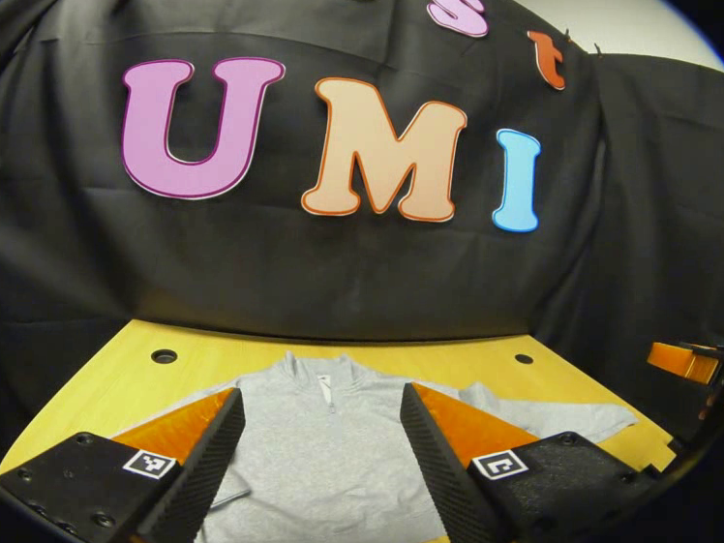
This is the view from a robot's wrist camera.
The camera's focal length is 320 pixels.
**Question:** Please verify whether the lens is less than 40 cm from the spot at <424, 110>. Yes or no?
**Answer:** no

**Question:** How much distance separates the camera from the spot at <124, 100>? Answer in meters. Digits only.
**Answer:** 0.361

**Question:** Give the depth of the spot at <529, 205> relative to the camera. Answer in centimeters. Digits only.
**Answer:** 64.4

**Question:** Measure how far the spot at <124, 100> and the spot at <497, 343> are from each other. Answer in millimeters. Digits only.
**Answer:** 1046

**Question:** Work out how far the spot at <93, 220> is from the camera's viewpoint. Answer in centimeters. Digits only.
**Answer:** 42.7

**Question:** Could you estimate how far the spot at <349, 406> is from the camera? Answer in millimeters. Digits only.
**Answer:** 456

